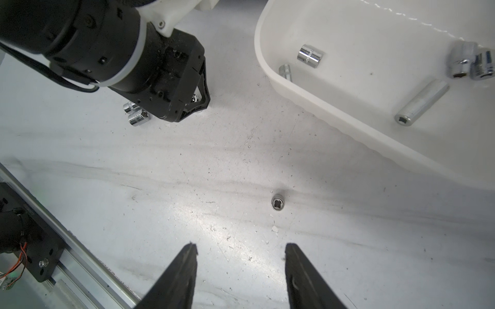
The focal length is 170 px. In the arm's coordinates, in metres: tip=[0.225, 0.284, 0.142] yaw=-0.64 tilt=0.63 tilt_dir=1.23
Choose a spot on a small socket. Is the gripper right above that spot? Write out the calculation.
Small socket: pixel (278, 204)
Spot straight below the gripper: (263, 212)
Error right in the image ~ 0.018 m
Error up in the image ~ 0.012 m
Image right, in the arm's axes = (cos(yaw), sin(yaw)) = (cos(-0.64), sin(-0.64)) = (0.802, -0.597)
Image up, in the arm's axes = (-sin(yaw), cos(yaw)) = (0.597, 0.802)
Move = error right * image right + error up * image up = 0.018 * (0.802, -0.597) + 0.012 * (0.597, 0.802) = (0.022, -0.001) m
Goal = tip + move = (0.225, 0.284) + (0.022, -0.001) = (0.247, 0.283) m
Distance to move = sqrt(0.022**2 + (-0.001)**2) = 0.022 m
Lined up (within 0.02 m)? 0.022 >= 0.02, so no
